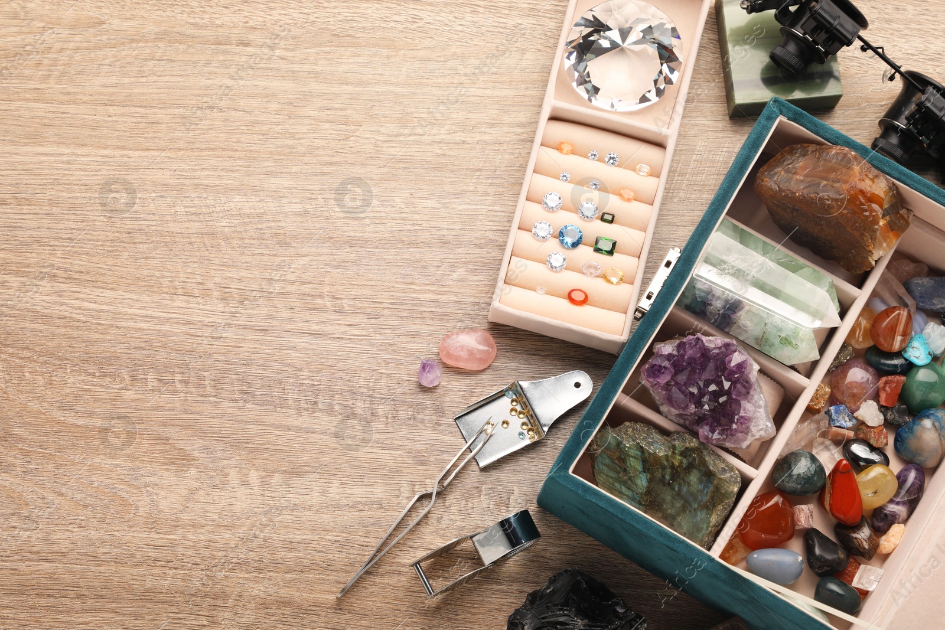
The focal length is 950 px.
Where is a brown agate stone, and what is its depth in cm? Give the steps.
Location: (834, 203)
Edges: (763, 165), (898, 239)
Size in the image = √((898 − 763)² + (239 − 165)²) = 154 px
Physical size ≈ 9.0 cm
Depth = focal length × physical size ÷ size in the image = 950 × 9.0 ÷ 154 = 55.5 cm
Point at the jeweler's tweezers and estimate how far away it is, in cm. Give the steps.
Location: (420, 495)
Edges: (339, 597), (494, 423)
Size in the image = √((494 − 339)² + (597 − 423)²) = 233 px
Physical size ≈ 15.5 cm
Depth = focal length × physical size ÷ size in the image = 950 × 15.5 ÷ 233 = 63.2 cm
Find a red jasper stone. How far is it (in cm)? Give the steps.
Location: (842, 494)
Edges: (837, 462), (847, 524)
Size in the image = √((847 − 837)² + (524 − 462)²) = 63 px
Physical size ≈ 3.8 cm
Depth = focal length × physical size ÷ size in the image = 950 × 3.8 ÷ 63 = 57.3 cm
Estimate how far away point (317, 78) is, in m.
0.697
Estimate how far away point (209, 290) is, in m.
0.665
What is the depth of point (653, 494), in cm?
56.3
